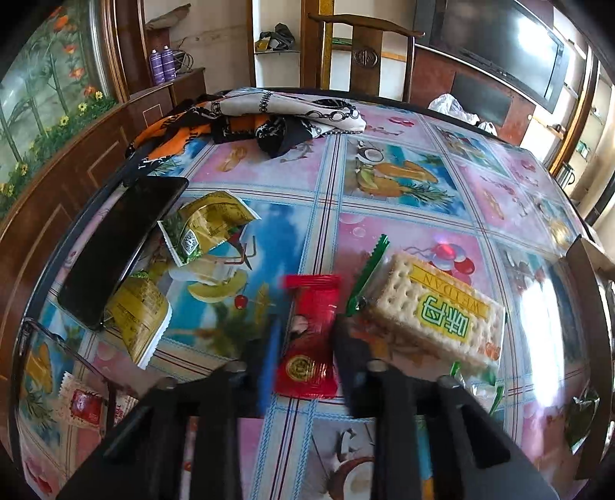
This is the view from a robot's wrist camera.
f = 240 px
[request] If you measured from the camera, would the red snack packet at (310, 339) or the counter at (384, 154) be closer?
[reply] red snack packet
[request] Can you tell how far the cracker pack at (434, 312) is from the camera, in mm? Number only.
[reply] 114
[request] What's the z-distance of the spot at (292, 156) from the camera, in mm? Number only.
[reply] 233
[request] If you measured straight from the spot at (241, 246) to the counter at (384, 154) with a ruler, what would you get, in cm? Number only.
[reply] 19.7
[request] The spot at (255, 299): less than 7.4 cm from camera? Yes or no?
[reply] No.
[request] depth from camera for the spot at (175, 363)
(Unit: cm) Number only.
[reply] 11.3
